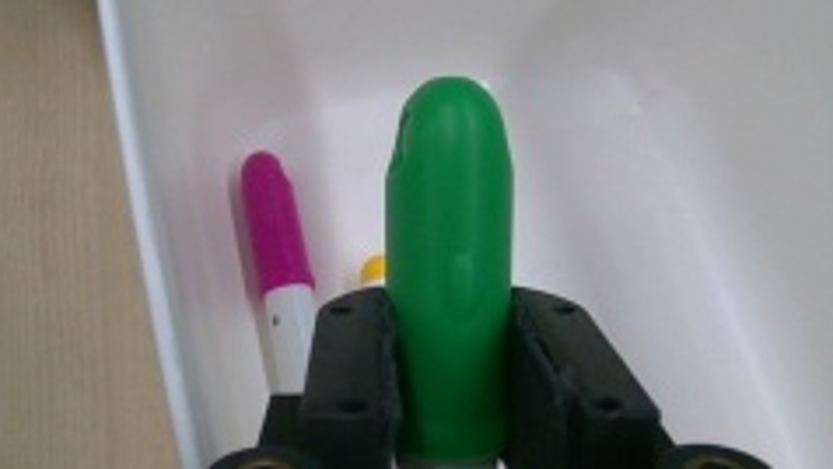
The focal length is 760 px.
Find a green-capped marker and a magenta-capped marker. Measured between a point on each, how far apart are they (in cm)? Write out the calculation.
Green-capped marker: at (449, 183), depth ≈ 9.6 cm
Magenta-capped marker: at (278, 250), depth ≈ 22.2 cm
Gap in the image plane ≈ 3.9 cm
Depth gap = 22.2 - 9.6 = 12.6 cm
Total distance = sqrt(gap in the image plane^2 + depth gap^2) = sqrt(3.9^2 + 12.6^2) = 13.2 cm
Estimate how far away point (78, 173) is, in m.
0.245
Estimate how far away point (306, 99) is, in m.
0.247
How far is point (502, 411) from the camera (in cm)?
9.8
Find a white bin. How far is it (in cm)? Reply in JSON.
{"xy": [799, 64], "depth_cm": 21.6}
